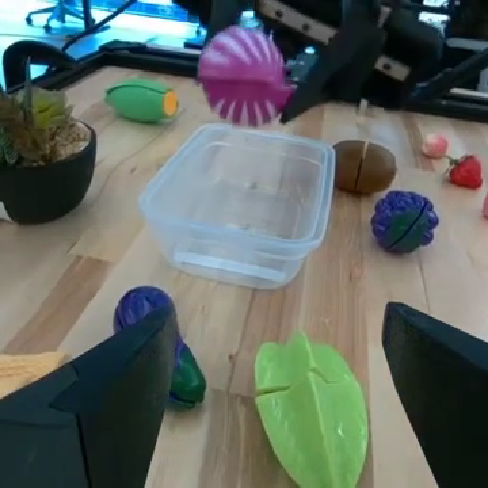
To get rid of the brown round fruit at (365, 171) with a single half-width crop, which side should I cut away, right or left?
Answer:
Right.
When handing tools across in bottom-to-top image order, which of the light green toy vegetable at (311, 407) or the brown round fruit at (365, 171) passes over first?
Answer:
The light green toy vegetable.
With columns numbered from the right edge, is the column shift that would bring the brown round fruit at (365, 171) to the centre positive or negative?
Answer:
Positive.
If someone wrongly assumed the brown round fruit at (365, 171) and the light green toy vegetable at (311, 407) were equally far from the camera, would they overestimate or underestimate how big the brown round fruit at (365, 171) is compared with the light green toy vegetable at (311, 407)?
Answer:
Underestimate.
